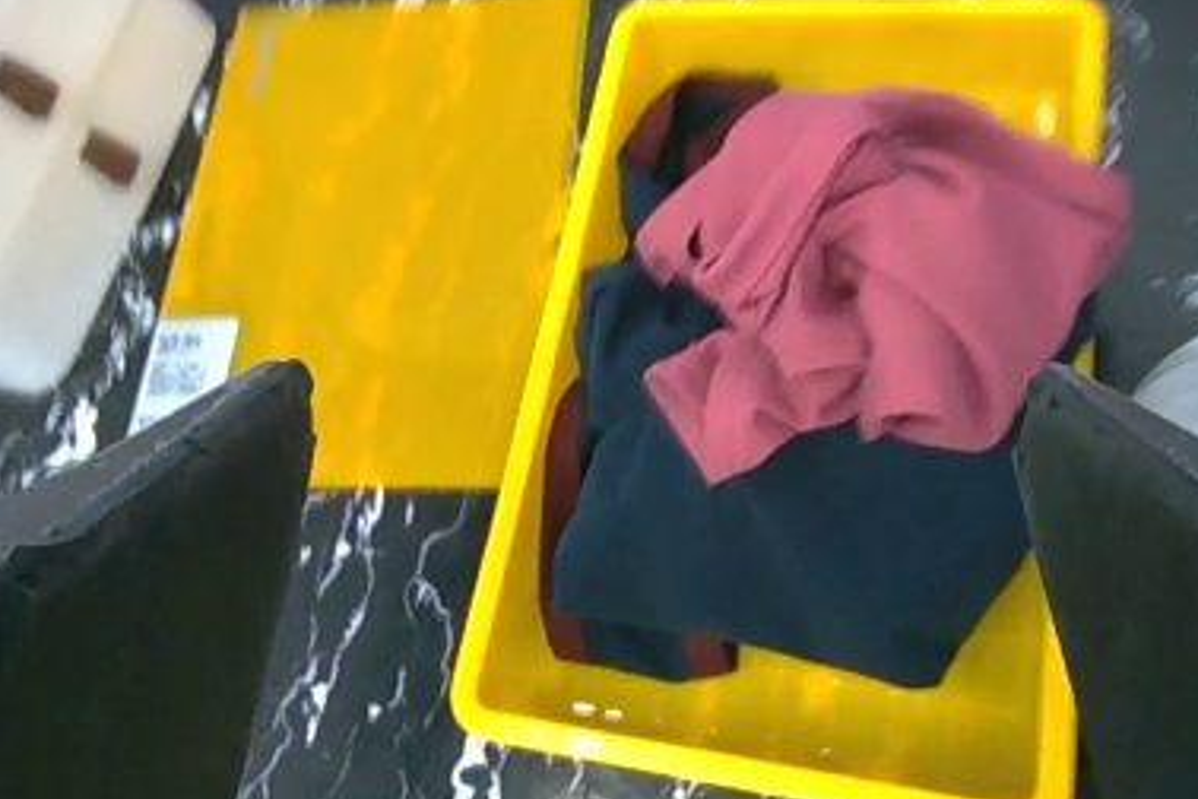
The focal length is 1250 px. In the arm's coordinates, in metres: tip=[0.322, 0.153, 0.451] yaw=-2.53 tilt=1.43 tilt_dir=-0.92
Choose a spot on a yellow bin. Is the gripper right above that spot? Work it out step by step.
Yellow bin: pixel (977, 756)
Where the gripper would land: (936, 790)
Gap right in the picture: about 0.014 m
Gap up in the picture: about 0.018 m
Picture right, in the arm's axes = (cos(yaw), sin(yaw)) = (cos(-2.53), sin(-2.53)) = (-0.819, -0.574)
Picture up, in the arm's axes = (-sin(yaw), cos(yaw)) = (0.574, -0.819)
Move = gap right * picture right + gap up * picture up = 0.014 * (-0.819, -0.574) + 0.018 * (0.574, -0.819) = (-0.001, -0.023) m
New position = tip + move = (0.322, 0.153) + (-0.001, -0.023) = (0.321, 0.130) m
Length of the move = sqrt((-0.001)^2 + (-0.023)^2) = 0.023 m
Lined up (within 0.02 m)? 0.023 >= 0.02, so no
